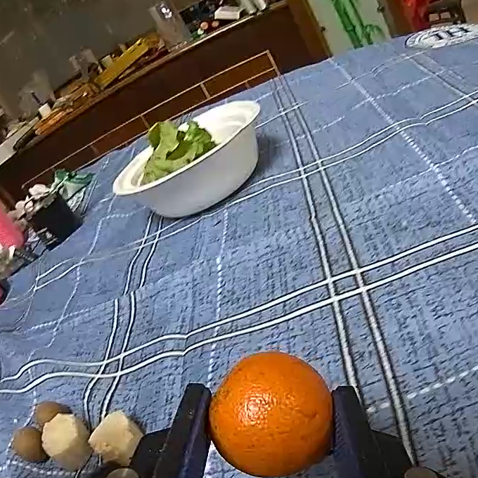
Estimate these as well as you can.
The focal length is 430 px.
<question>Camera distance of the orange?</question>
<answer>~4.0 in</answer>
<question>What's the camera depth reading for the bowl?</question>
<answer>~13.3 in</answer>
<question>the orange how wide</question>
<answer>~1.2 in</answer>
